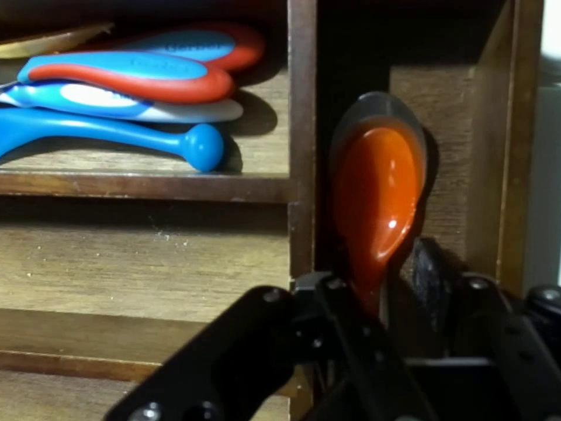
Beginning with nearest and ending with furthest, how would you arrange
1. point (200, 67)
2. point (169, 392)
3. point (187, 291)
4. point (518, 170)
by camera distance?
point (169, 392) < point (518, 170) < point (200, 67) < point (187, 291)

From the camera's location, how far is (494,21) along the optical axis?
0.15 meters

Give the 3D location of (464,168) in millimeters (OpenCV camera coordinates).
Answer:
(78, -18, 176)

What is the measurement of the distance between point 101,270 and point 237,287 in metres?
0.07

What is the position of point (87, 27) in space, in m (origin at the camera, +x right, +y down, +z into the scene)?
(-0.077, -0.073, 0.178)

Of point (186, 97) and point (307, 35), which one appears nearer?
point (307, 35)

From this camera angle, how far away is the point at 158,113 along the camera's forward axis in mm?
181

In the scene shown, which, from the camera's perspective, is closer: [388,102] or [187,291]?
[388,102]

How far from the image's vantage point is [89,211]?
208 millimetres

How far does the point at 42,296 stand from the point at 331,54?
17.9cm

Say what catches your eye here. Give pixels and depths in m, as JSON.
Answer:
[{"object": "divider", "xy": [302, 147], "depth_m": 0.143}, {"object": "outer wall", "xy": [520, 147], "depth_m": 0.131}]

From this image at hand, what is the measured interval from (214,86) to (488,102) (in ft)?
0.33

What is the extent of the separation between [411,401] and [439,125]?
0.13 meters

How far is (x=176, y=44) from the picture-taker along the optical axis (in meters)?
0.17

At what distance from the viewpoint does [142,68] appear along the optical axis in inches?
6.58

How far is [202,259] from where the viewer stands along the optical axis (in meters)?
0.20

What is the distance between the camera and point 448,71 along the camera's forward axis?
17.2 centimetres

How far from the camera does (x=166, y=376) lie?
0.09 meters
